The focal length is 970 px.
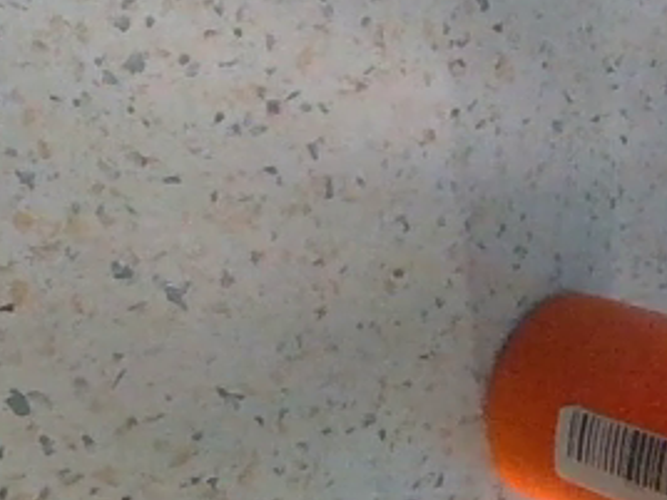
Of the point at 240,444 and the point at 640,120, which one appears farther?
the point at 640,120

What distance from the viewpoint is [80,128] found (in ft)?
0.519

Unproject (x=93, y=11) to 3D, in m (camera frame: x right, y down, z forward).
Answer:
(-0.039, -0.039, 0.155)

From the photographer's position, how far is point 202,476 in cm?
18.7

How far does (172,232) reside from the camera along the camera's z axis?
172 millimetres

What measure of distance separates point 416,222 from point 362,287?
0.063ft

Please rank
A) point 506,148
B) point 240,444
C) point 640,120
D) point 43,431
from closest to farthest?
1. point 43,431
2. point 240,444
3. point 506,148
4. point 640,120

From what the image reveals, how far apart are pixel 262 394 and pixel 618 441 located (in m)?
0.075

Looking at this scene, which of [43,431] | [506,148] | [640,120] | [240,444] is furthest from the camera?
[640,120]

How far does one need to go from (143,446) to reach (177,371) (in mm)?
14

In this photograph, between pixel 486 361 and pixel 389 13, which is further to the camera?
pixel 486 361

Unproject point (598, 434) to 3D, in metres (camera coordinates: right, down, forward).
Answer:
(0.056, 0.039, 0.206)

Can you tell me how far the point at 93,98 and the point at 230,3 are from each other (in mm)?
30

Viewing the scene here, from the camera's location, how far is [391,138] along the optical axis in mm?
199

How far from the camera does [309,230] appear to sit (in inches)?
7.52

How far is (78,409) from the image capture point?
0.168m

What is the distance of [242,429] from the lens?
190 mm

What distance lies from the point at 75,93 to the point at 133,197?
0.020 meters

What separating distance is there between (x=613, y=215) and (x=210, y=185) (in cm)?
12.2

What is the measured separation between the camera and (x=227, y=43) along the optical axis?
0.562 feet

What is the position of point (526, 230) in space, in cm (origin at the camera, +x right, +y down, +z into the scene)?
(4.6, -0.5, 23.1)

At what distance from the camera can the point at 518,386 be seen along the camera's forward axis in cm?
22.4
